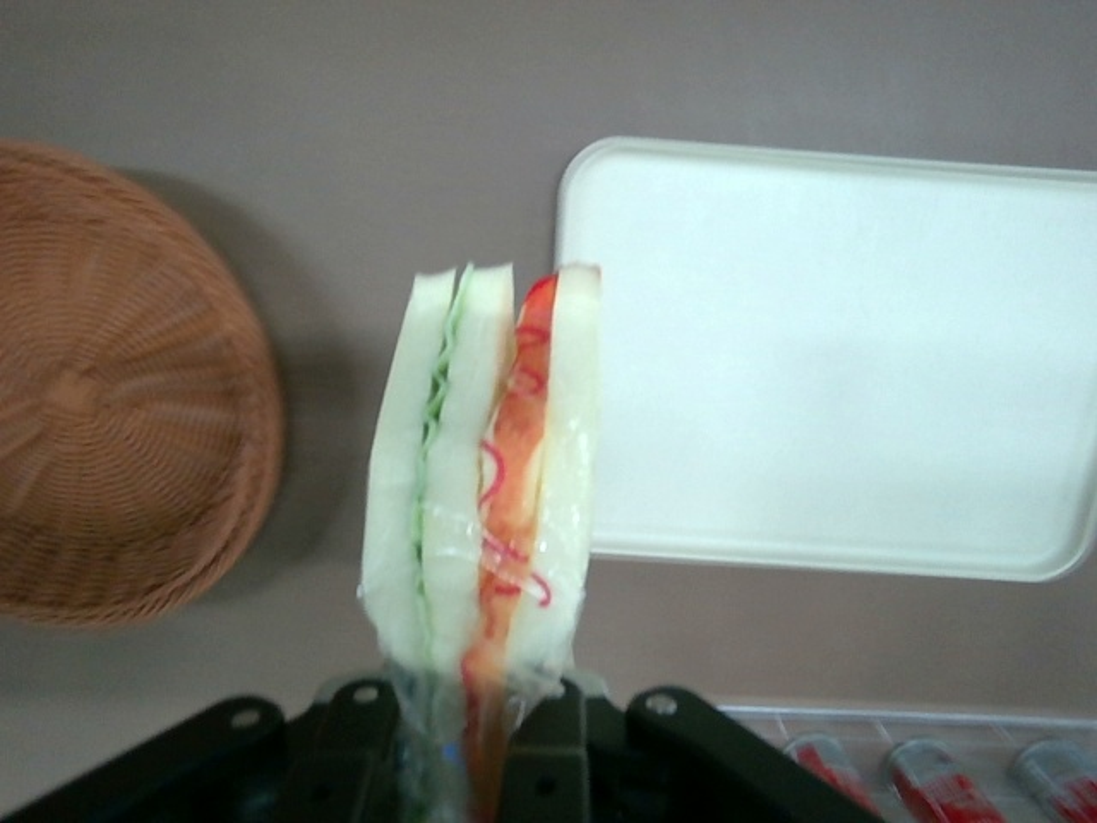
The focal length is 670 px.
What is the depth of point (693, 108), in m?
0.39
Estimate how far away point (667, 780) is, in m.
0.10
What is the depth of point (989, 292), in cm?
41.3
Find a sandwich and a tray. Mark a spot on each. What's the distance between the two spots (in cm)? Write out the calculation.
Sandwich: pixel (484, 482), depth: about 12.0 cm
Tray: pixel (823, 343), depth: about 42.2 cm
Gap across the image: about 19.4 cm
Depth gap = 42.2 - 12.0 = 30.2 cm
Straight-line distance = sqrt(gap across the image^2 + depth gap^2) = sqrt(19.4^2 + 30.2^2) = 35.9 cm
